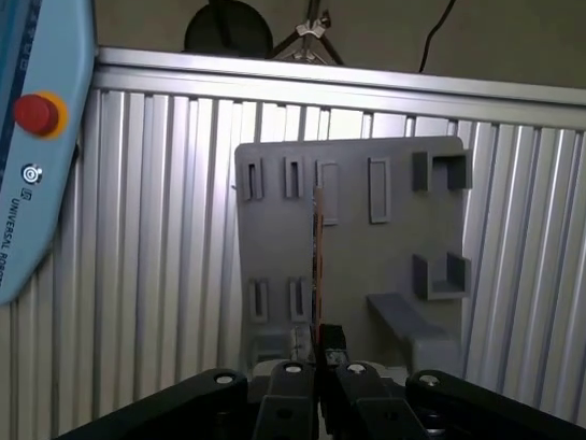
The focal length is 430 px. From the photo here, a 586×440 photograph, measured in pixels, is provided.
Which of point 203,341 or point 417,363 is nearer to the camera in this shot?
point 417,363

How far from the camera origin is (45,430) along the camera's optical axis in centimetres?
40.5

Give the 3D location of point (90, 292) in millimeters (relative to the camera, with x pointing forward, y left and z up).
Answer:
(393, 191, -68)

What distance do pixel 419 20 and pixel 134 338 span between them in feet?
3.554

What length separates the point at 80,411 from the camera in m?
0.404

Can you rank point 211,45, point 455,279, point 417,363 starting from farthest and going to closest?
1. point 211,45
2. point 455,279
3. point 417,363

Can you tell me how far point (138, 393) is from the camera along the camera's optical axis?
1.329ft

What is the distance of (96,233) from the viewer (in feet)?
1.276

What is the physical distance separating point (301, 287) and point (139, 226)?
16.1cm

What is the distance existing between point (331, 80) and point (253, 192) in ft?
0.403

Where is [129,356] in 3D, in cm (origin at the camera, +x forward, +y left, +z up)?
(40.2, 15.8, -13.2)

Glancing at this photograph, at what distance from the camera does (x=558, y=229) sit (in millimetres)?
407

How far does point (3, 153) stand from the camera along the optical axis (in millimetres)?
344

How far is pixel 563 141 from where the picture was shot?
1.310ft

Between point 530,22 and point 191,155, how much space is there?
1.151 meters

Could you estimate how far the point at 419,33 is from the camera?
1133 millimetres

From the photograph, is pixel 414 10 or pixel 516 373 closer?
pixel 516 373

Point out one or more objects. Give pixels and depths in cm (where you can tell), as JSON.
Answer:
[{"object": "slatted table", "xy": [154, 235], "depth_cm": 39.1}, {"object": "grey plastic tray", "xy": [357, 256], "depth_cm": 39.4}, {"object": "ram", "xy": [316, 249]}]
